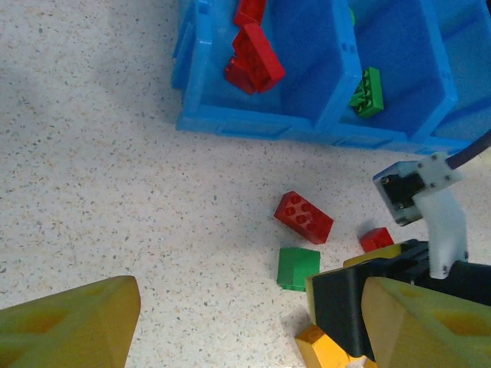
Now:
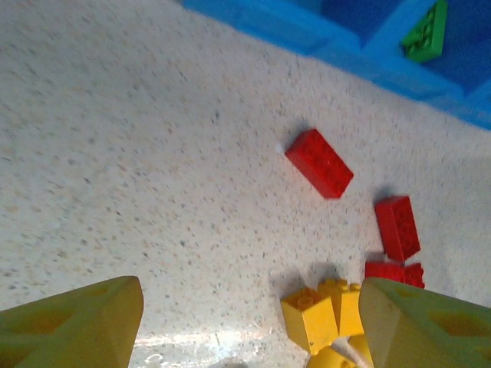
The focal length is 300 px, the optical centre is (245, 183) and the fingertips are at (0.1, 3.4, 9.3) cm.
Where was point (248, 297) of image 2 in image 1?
[267, 339]
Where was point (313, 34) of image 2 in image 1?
[275, 127]
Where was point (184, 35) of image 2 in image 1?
[180, 145]
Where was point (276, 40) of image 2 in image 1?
[250, 134]
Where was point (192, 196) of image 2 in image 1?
[206, 265]
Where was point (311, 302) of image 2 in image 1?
[319, 335]
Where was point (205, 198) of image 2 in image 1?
[217, 264]
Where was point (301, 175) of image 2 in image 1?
[290, 230]
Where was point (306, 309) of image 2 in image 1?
[315, 341]
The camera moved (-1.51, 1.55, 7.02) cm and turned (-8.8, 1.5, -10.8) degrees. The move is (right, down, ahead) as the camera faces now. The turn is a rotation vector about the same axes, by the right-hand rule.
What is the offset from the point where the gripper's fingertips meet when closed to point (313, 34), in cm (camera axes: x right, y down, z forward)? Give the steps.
In image 1: (275, 127)
Lens distortion: small
Without the rotation = (275, 127) rotated by (8.8, -1.5, 10.8) degrees = (283, 84)
Disparity in y = 84 - 34 = 50 px
Pixels from centre = 84 - 183 = -99 px
Depth = (focal length * move down - pixels from centre * move ahead) / disparity = (300 * 1.55 - (-99) * 7.02) / 50 = (465 - (-694.98)) / 50 = 1159.98 / 50 = 23.2 cm
Right of the camera = (x - centre x) * depth / focal length = (313 - 245) * 23.2 / 300 = 5.3 cm
Down from the camera = (y - centre y) * depth / focal length = (34 - 183) * 23.2 / 300 = -11.5 cm
Offset = (right, down, depth) - fingertips = (5.3, -11.5, 23.2) - (0.1, 3.4, 9.3) = (5.2, -14.9, 13.9) cm
If I closed now, would that point be between the fingertips? no
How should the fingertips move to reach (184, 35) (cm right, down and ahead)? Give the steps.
In image 1: (180, 145)
Lens distortion: small
Without the rotation = (180, 145) rotated by (8.8, -1.5, 10.8) degrees = (182, 84)
Disparity in y = 84 - 35 = 49 px
Pixels from centre = 84 - 183 = -99 px
Depth = (focal length * move down - pixels from centre * move ahead) / disparity = (300 * 1.55 - (-99) * 7.02) / 49 = (465 - (-694.98)) / 49 = 1159.98 / 49 = 23.7 cm
Right of the camera = (x - centre x) * depth / focal length = (184 - 245) * 23.7 / 300 = -4.8 cm
Down from the camera = (y - centre y) * depth / focal length = (35 - 183) * 23.7 / 300 = -11.7 cm
Offset = (right, down, depth) - fingertips = (-4.8, -11.7, 23.7) - (0.1, 3.4, 9.3) = (-4.9, -15.1, 14.4) cm
If I closed now, would that point be between the fingertips? no
